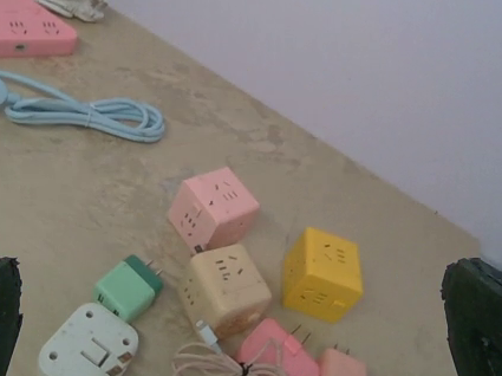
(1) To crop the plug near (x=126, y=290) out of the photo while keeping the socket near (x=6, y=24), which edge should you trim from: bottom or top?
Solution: Bottom.
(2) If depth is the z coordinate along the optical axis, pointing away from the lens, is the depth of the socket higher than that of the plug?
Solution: Yes.
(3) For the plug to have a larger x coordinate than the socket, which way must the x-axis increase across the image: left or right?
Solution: Right.
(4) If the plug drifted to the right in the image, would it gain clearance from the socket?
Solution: Yes.
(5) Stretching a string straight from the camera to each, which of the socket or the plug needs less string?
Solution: The plug.
